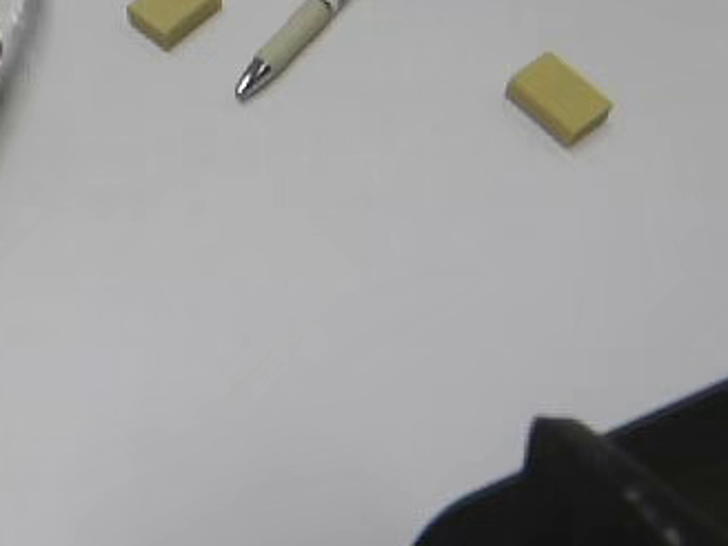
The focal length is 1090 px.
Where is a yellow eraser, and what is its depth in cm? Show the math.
Location: (551, 92)
Opposite edges: (524, 70), (594, 128)
Apparent size = sqrt((594 - 524)^2 + (128 - 70)^2) = 91 px
True size: about 3.4 cm
Distance = focal length * true size / apparent size = 1090 * 3.4 / 91 = 40.7 cm
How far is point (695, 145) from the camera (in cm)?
40.7
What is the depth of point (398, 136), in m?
0.410
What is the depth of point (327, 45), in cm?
43.3
